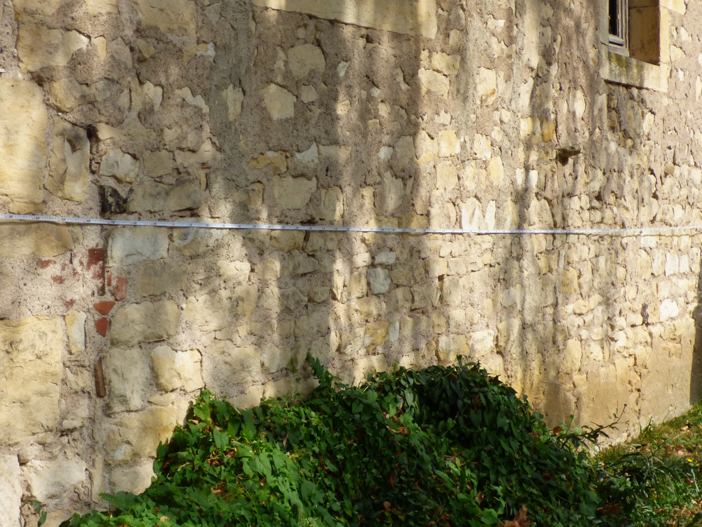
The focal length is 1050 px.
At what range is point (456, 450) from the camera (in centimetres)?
486

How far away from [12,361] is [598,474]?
3.39 m

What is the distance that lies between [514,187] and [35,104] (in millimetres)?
3117

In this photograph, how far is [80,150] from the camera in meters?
3.49

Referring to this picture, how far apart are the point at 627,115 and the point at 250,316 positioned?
3.71 metres

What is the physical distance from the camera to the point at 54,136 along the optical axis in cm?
340

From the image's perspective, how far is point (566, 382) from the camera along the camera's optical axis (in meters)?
6.26

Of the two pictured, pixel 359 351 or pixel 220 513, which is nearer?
pixel 220 513

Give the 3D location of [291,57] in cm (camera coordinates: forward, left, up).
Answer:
(428, 24, 83)

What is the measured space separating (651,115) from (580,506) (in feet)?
10.5

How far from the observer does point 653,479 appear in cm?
541

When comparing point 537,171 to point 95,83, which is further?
point 537,171

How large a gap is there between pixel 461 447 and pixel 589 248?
2.11m

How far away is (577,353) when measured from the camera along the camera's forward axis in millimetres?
6387

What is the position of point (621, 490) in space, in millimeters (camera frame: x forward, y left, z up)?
(5196, -1356, -1138)

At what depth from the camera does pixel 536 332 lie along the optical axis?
237 inches

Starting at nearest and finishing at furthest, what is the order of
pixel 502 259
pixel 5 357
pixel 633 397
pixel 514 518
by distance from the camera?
1. pixel 5 357
2. pixel 514 518
3. pixel 502 259
4. pixel 633 397

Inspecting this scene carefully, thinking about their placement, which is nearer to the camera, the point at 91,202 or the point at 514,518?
the point at 91,202

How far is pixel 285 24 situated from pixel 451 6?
128 cm

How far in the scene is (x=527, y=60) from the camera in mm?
5862

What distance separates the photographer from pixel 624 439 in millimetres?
6748

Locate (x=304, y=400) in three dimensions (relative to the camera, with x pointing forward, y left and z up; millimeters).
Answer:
(4385, 198, -578)

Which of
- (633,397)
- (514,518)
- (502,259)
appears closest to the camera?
(514,518)
